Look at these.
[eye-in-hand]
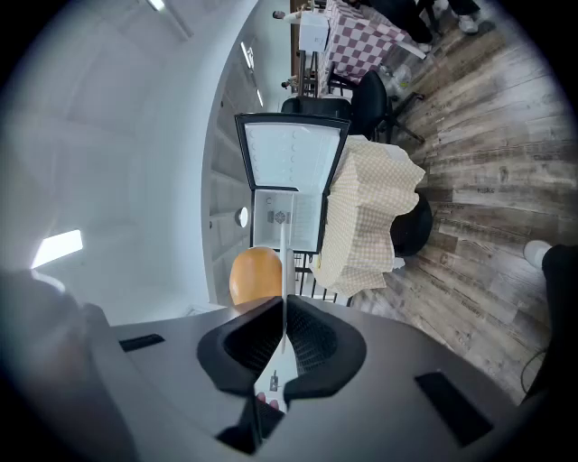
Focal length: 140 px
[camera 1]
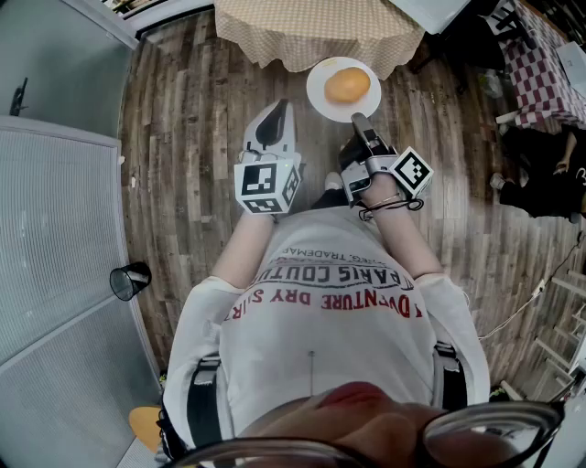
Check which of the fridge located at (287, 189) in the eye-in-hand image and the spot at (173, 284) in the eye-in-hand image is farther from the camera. When the fridge located at (287, 189) in the eye-in-hand image and the spot at (173, 284) in the eye-in-hand image are compared by camera distance, the farther is the spot at (173, 284) in the eye-in-hand image.
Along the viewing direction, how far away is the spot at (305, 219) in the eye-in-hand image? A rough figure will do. The distance from the camera to the spot at (305, 219) in the eye-in-hand image is 106 centimeters.
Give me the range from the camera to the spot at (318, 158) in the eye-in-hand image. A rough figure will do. Looking through the camera, the spot at (318, 158) in the eye-in-hand image is about 59 centimeters away.
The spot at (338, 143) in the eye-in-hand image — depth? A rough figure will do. The distance from the camera to the spot at (338, 143) in the eye-in-hand image comes out to 50 centimeters.
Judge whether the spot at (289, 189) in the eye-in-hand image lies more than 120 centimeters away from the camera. No.
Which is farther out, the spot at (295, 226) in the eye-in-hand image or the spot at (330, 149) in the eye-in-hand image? Seen from the camera, of the spot at (295, 226) in the eye-in-hand image and the spot at (330, 149) in the eye-in-hand image the further one is the spot at (295, 226) in the eye-in-hand image.
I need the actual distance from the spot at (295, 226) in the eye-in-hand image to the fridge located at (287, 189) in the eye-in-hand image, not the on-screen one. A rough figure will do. A string stretched from the spot at (295, 226) in the eye-in-hand image to the fridge located at (287, 189) in the eye-in-hand image would measure 37 centimeters.
